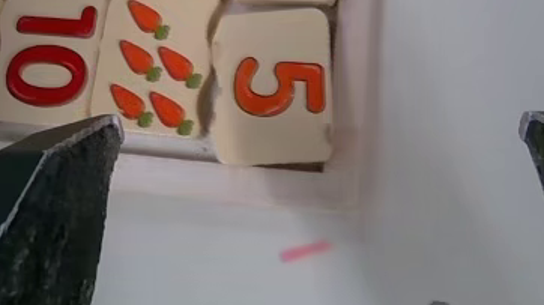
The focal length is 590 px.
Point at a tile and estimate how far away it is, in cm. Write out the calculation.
Pixel: (272, 54)
Edges: (272, 12), (272, 164)
Span in pixels = 164 - 12 = 152 px
Real span ≈ 3.6 cm
Distance = focal length × real span / span in pixels = 590 × 3.6 / 152 = 14.0 cm
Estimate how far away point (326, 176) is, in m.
0.136
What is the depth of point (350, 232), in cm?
13.5
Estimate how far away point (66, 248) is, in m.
0.078
